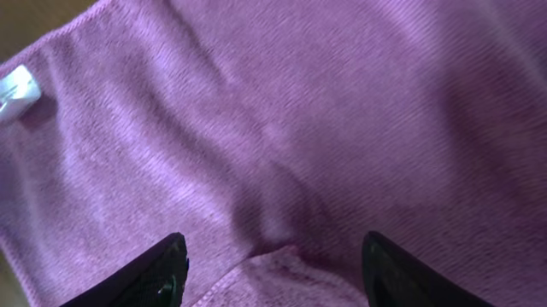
**If the end effector travels 20 cm straight along where it's pointed, does it stop short of the small white tag?
(A) Yes
(B) No**
(B)

**The cloth located at x=261, y=124 — how far ahead of the fingertips along the approach axis?
(A) 5.5 cm
(B) 10.7 cm
(C) 21.1 cm
(D) 2.8 cm**
(A)

**Seen from my wrist camera, is the small white tag above or below my line, and how far?
(A) up: 4.1 cm
(B) down: 4.1 cm**
(A)

**Does the small white tag sit on the left-hand side of the gripper in this picture?
(A) Yes
(B) No**
(A)

**How much left-right adjustment before the fingers are lined up with the cloth located at x=261, y=124, in centimeters?**
Left: 0.5 cm.

**For the tool to point directly at the cloth located at x=261, y=124, does it move up or down in the camera picture?
(A) down
(B) up**
(B)

